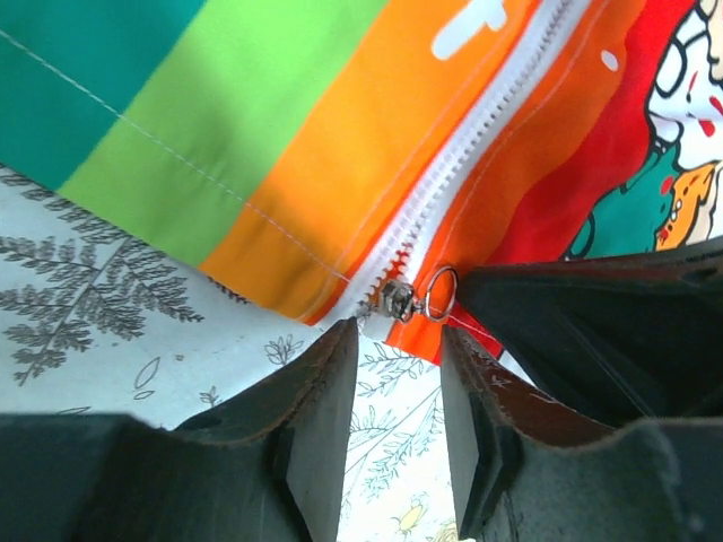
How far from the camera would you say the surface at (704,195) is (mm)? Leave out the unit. 245
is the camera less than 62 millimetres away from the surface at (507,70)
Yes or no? no
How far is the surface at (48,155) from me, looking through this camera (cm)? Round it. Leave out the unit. 10
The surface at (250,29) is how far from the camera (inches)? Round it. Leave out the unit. 4
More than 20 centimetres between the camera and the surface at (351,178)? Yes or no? no
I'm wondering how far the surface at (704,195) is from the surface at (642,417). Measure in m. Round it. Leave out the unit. 0.17
